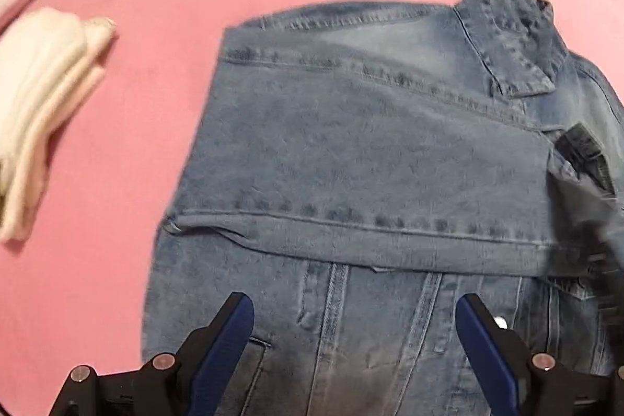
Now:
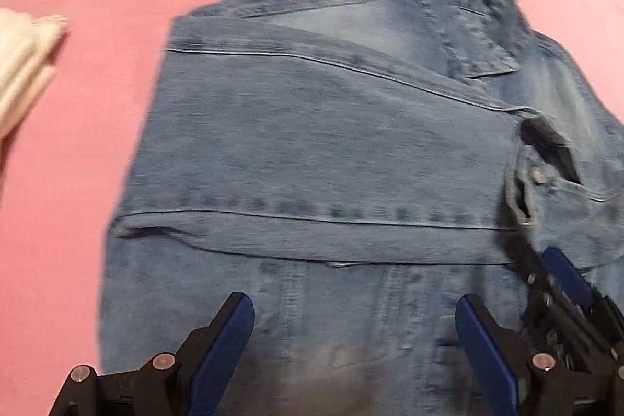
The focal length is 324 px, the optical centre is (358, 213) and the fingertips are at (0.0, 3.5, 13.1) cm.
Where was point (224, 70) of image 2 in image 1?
[275, 82]
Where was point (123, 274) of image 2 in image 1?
[173, 269]
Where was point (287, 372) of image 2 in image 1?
[324, 369]
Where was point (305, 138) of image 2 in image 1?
[353, 151]
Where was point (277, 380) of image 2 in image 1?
[314, 375]
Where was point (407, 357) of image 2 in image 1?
[439, 360]
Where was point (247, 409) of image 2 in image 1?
[281, 401]
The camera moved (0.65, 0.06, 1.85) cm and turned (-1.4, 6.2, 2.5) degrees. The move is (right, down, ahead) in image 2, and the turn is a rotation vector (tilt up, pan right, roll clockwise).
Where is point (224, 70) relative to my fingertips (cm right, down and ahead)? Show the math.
Same point in image 1: (275, 82)
Lens distortion: too large to triangulate
Depth ≈ 25.4 cm
Right of the camera ≈ -12.1 cm
Down from the camera ≈ -12.9 cm
From the fingertips = (right, down, depth) - fingertips = (-12.1, -12.9, 25.4) - (0.0, 3.5, 13.1) = (-12.1, -16.4, 12.3) cm
Between the fingers? no
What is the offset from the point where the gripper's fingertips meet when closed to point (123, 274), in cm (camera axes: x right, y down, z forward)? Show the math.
Same point in image 1: (173, 269)
Lens distortion: too large to triangulate
Depth ≈ 21.7 cm
Right of the camera ≈ -19.9 cm
Down from the camera ≈ 5.2 cm
From the fingertips = (right, down, depth) - fingertips = (-19.9, 5.2, 21.7) - (0.0, 3.5, 13.1) = (-19.9, 1.7, 8.6) cm
Between the fingers? no
